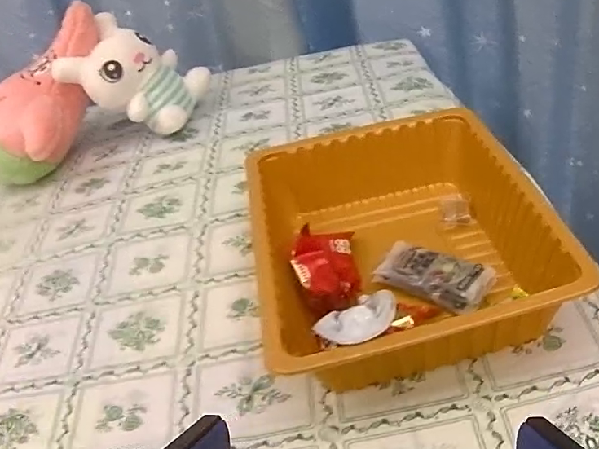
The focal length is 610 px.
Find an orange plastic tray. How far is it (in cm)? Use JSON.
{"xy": [372, 182], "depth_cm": 55.6}
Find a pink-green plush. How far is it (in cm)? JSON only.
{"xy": [33, 116], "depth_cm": 62.2}
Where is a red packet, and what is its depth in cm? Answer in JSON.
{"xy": [323, 263], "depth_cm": 42.9}
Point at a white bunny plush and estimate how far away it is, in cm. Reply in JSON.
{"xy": [128, 76], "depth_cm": 66.5}
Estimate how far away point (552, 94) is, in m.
0.958
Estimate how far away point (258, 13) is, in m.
0.838
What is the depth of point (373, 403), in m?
0.391
